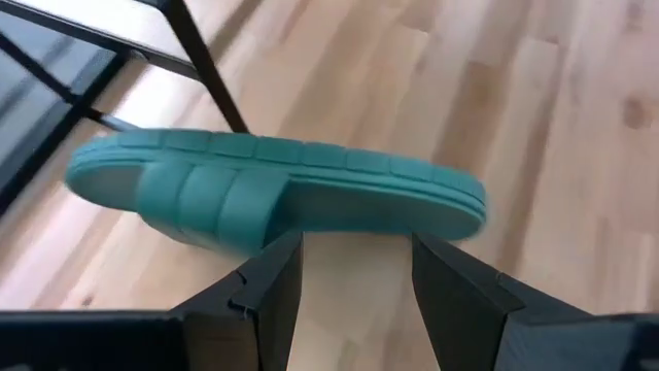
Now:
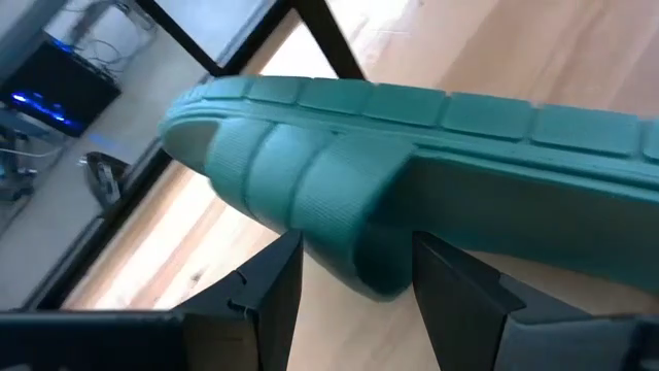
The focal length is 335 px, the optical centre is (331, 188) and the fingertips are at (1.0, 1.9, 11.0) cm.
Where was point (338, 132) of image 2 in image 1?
[239, 169]
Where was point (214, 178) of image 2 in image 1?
[144, 206]
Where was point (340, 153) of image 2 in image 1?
[244, 182]
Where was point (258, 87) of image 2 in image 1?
[172, 138]
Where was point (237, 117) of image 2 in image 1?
[160, 162]
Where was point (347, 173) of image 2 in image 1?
[252, 194]
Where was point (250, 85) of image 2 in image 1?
[164, 136]
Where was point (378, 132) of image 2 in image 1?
[266, 168]
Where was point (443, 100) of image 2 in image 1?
[301, 147]
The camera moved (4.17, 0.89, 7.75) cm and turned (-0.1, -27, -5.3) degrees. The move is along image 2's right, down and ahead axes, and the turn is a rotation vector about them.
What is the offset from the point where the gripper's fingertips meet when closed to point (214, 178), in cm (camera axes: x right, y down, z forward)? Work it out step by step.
Same point in image 1: (144, 206)
Lens distortion: small
Without the rotation = (144, 206) rotated by (0.1, 27, 5.3) degrees = (317, 195)
Shift in x = 317 - 214 = 103 px
Pixels from centre = 317 - 331 = -14 px
Depth = (focal length * move right - pixels from centre * move ahead) / shift = (335 * 4.17 - (-14) * 7.75) / 103 = (1396.95 - (-108.5)) / 103 = 1505.45 / 103 = 14.6 cm
Right of the camera = (x - centre x) * depth / focal length = (214 - 331) * 14.6 / 335 = -5.1 cm
Down from the camera = (y - centre y) * depth / focal length = (178 - 188) * 14.6 / 335 = -0.4 cm
Offset = (right, down, depth) - fingertips = (-5.1, -0.4, 14.6) - (1.0, 1.9, 11.0) = (-6.1, -2.3, 3.6) cm
Is that point where the fingertips would close? no
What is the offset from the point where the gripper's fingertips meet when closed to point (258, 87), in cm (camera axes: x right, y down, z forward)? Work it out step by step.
Same point in image 1: (172, 138)
Lens distortion: small
Without the rotation = (172, 138) rotated by (0.1, 27, 5.3) degrees = (345, 136)
Shift in x = 345 - 258 = 87 px
Pixels from centre = 345 - 331 = 14 px
Depth = (focal length * move right - pixels from centre * move ahead) / shift = (335 * 4.17 - 14 * 7.75) / 87 = (1396.95 - 108.5) / 87 = 1288.45 / 87 = 14.8 cm
Right of the camera = (x - centre x) * depth / focal length = (258 - 331) * 14.8 / 335 = -3.2 cm
Down from the camera = (y - centre y) * depth / focal length = (87 - 188) * 14.8 / 335 = -4.5 cm
Offset = (right, down, depth) - fingertips = (-3.2, -4.5, 14.8) - (1.0, 1.9, 11.0) = (-4.2, -6.4, 3.8) cm
Is that point where the fingertips would close? no
